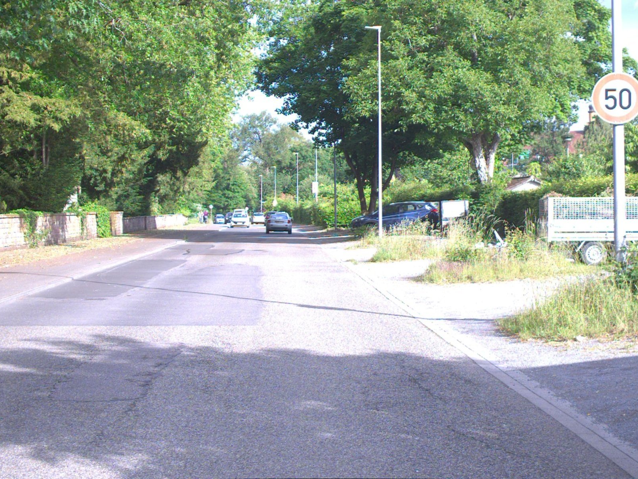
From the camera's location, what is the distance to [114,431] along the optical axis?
321 inches

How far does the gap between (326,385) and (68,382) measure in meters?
1.99

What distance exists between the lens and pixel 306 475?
697 cm

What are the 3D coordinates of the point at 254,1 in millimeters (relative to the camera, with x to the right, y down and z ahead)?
(-2100, -7632, 44182)

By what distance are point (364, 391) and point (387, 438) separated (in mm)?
2085

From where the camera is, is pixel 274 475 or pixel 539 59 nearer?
pixel 274 475

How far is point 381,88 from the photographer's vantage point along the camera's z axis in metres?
54.3

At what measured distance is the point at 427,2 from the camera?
57342mm

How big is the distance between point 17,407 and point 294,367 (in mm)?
3079

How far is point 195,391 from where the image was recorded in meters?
10.2

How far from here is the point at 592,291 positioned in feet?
50.6

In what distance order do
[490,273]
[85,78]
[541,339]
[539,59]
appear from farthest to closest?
[539,59] → [85,78] → [490,273] → [541,339]

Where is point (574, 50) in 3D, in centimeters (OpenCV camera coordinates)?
(1000, -735, 5338)

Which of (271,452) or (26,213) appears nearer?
(271,452)

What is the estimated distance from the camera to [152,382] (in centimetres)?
1059

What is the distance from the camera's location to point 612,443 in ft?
26.8

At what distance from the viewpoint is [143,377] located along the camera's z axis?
10.8 m

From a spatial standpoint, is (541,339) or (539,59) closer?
(541,339)

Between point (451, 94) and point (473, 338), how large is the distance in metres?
39.8

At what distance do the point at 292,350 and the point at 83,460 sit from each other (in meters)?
5.86

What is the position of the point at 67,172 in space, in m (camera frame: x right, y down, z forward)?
(-10.57, -2.79, 57.48)

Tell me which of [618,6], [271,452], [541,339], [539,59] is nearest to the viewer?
[271,452]

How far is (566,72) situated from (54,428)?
47.3m
